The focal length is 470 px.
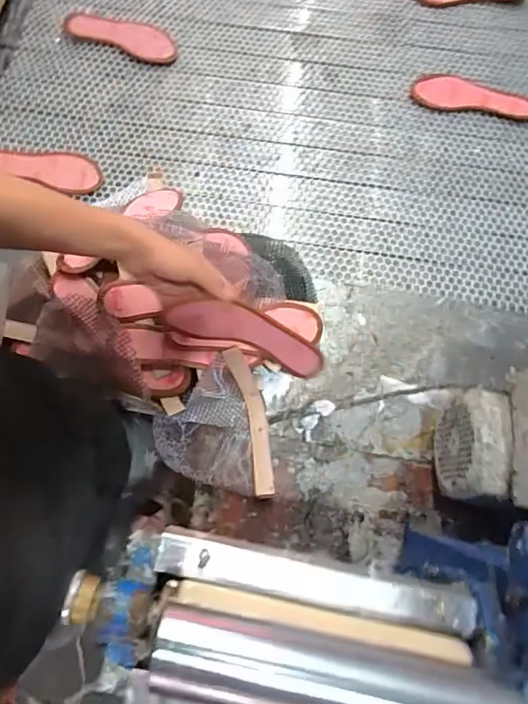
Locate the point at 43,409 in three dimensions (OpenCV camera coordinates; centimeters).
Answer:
(-19.1, 4.8, 40.8)

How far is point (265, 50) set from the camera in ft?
2.893

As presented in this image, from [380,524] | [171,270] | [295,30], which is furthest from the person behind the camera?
[295,30]

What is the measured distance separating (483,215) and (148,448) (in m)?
0.699

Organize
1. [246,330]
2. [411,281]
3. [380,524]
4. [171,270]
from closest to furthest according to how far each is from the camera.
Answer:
[171,270]
[246,330]
[380,524]
[411,281]

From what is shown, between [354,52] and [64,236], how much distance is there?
0.757m

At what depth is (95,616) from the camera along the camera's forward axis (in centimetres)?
40.1

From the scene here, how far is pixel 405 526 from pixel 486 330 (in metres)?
0.321

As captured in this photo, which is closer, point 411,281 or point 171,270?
point 171,270

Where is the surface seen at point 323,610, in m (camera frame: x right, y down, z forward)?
(0.048, 0.211, 0.426)

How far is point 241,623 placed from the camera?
0.360 m

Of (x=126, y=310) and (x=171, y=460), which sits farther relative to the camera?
(x=171, y=460)

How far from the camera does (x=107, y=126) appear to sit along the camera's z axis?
0.840 metres

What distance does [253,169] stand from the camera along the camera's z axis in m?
0.842

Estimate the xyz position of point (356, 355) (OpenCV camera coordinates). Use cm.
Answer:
(14.1, 0.2, 74.7)

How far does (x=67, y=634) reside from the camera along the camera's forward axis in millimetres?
1290

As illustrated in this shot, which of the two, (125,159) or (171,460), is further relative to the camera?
(125,159)

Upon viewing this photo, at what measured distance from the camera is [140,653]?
40.4cm

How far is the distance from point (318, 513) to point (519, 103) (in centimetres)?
82.5

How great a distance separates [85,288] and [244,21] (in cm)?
67.0

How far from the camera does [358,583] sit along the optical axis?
0.434 m

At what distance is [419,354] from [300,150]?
42.9 centimetres

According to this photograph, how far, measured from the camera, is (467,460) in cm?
59.4
